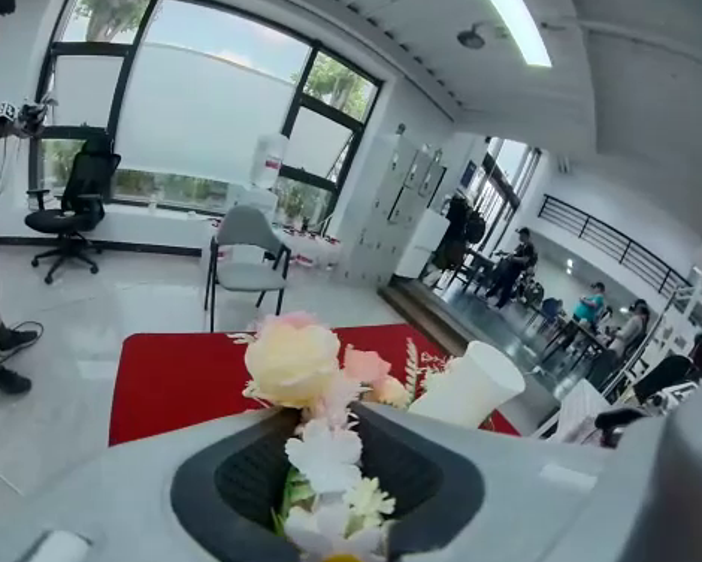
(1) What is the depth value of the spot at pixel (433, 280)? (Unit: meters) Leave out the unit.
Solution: 3.458
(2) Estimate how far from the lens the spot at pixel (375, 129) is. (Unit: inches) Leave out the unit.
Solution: 95.3
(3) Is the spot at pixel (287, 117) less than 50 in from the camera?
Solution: No.
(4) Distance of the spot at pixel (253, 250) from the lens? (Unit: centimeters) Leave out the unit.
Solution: 206.3
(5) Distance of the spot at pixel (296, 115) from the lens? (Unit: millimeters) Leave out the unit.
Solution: 2116
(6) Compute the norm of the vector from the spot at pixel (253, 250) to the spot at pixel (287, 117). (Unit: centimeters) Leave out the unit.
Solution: 149.7
